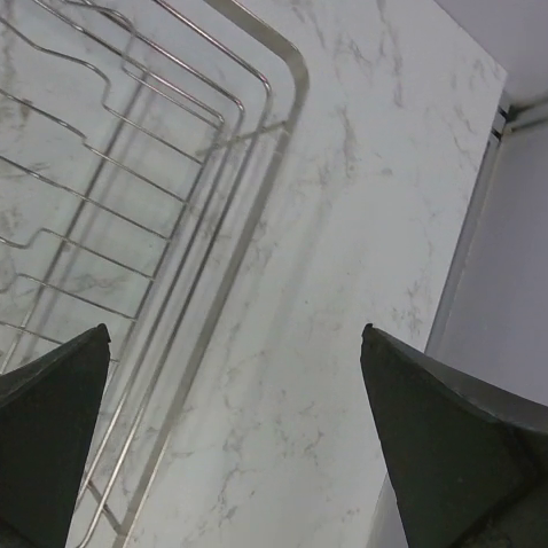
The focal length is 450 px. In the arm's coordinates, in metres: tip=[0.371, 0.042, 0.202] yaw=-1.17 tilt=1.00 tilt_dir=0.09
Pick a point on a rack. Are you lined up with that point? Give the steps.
Rack: pixel (78, 154)
Where the gripper would land, going straight down: (123, 320)
Offset right in the picture ≈ -0.032 m
Offset up in the picture ≈ 0.116 m
Picture right, in the arm's axes = (cos(yaw), sin(yaw)) = (cos(-1.17), sin(-1.17)) = (0.390, -0.921)
Picture up, in the arm's axes = (-sin(yaw), cos(yaw)) = (0.921, 0.390)
Move = offset right × picture right + offset up × picture up = -0.032 × (0.390, -0.921) + 0.116 × (0.921, 0.390) = (0.094, 0.075) m
New position = tip + move = (0.371, 0.042) + (0.094, 0.075) = (0.465, 0.117) m
Length of the move = √(0.094² + 0.075²) = 0.120 m
Lined up (within 0.02 m)? 0.120 ≥ 0.02, so no
